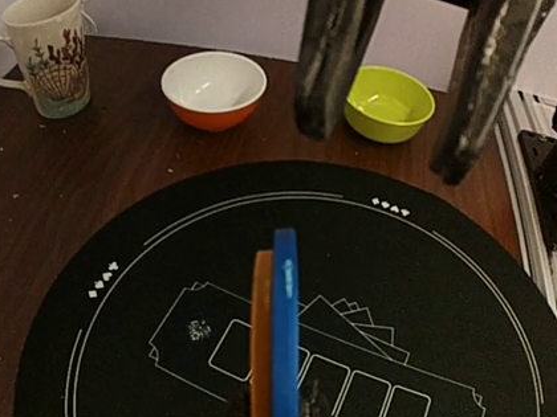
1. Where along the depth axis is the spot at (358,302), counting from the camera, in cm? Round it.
I'd estimate 38 centimetres.
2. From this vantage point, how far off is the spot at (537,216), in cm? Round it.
It's 46 centimetres away.
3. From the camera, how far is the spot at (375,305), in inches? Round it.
It's about 15 inches away.
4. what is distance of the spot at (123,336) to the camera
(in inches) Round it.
Close to 13 inches.
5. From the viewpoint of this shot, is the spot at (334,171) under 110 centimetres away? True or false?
true
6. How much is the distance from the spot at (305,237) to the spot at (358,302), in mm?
~81 millimetres
